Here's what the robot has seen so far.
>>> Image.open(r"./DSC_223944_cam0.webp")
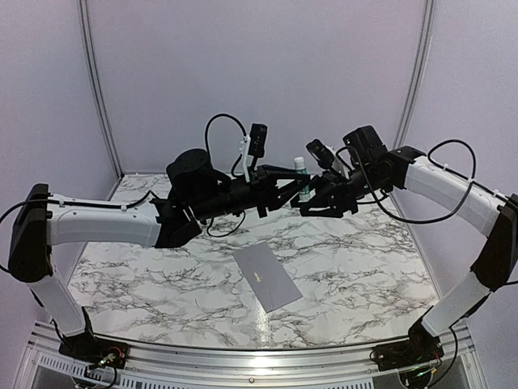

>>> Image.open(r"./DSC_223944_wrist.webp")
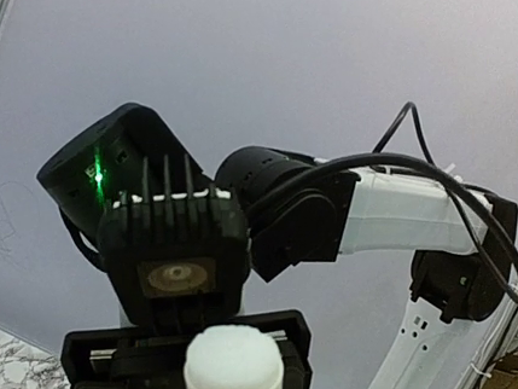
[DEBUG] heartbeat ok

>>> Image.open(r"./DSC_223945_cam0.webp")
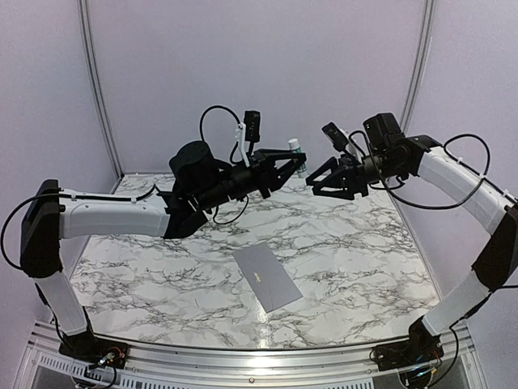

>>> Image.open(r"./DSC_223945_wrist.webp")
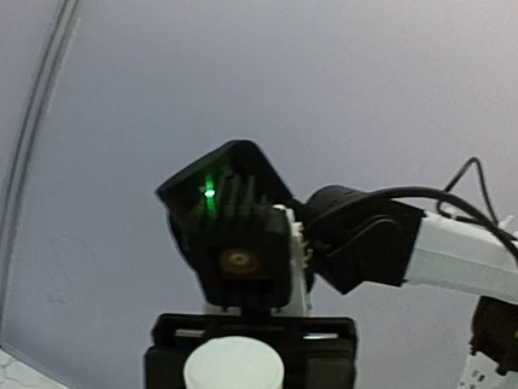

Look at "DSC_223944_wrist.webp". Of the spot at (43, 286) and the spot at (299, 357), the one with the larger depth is the spot at (43, 286).
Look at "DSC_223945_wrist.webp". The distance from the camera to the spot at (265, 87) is 615mm.
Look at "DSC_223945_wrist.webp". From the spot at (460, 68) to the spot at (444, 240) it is 416mm.
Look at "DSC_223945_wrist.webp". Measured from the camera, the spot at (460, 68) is 574mm away.
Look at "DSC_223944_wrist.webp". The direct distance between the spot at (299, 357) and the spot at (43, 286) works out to 629mm.
